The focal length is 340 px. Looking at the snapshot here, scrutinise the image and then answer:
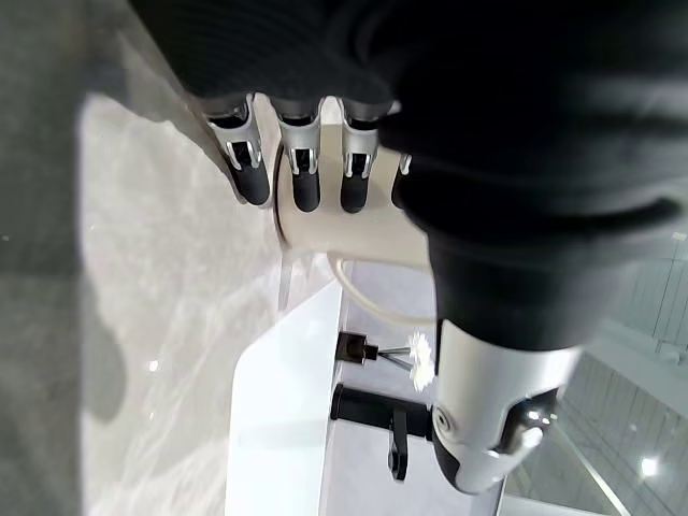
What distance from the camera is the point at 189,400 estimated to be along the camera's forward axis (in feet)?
0.466

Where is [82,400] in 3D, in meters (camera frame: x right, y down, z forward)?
(-0.072, 0.034, 0.092)

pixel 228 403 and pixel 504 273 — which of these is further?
pixel 228 403

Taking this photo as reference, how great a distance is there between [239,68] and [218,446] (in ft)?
0.578

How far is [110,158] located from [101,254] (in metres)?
0.025

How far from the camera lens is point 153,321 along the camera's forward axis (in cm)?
11.4

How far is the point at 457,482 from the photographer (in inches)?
4.70

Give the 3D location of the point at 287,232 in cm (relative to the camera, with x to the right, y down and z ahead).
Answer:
(-3.8, -2.7, 21.1)

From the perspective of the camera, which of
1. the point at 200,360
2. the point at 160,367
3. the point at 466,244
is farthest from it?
the point at 200,360

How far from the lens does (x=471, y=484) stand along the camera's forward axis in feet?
0.382

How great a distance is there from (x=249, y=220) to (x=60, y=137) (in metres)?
0.096

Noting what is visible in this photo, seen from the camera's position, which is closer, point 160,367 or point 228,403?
point 160,367

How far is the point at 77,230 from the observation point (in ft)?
0.274

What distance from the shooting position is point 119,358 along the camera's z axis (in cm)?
10.2

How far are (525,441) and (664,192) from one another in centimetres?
7.4

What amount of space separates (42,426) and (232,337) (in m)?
0.091

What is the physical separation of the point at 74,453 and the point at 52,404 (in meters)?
0.019

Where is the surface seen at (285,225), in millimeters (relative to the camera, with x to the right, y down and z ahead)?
(-39, -31, 207)

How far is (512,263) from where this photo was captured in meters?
0.068

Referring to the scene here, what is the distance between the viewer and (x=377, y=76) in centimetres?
5.6

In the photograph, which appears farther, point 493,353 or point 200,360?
point 200,360

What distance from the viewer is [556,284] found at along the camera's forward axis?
6.8 cm

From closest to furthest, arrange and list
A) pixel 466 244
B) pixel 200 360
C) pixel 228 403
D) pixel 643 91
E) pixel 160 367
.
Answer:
pixel 643 91 < pixel 466 244 < pixel 160 367 < pixel 200 360 < pixel 228 403
